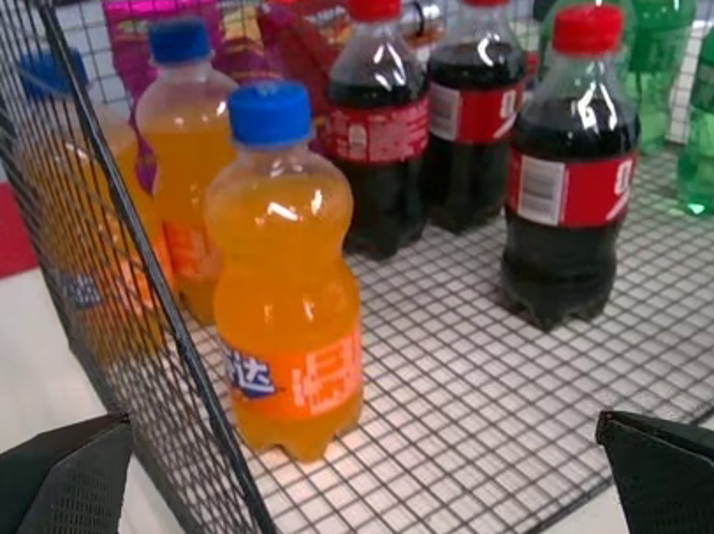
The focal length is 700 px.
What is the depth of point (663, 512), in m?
0.086
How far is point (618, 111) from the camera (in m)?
0.311
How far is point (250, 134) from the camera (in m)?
0.240
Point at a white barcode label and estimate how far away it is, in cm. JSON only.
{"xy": [544, 178], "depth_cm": 32.4}
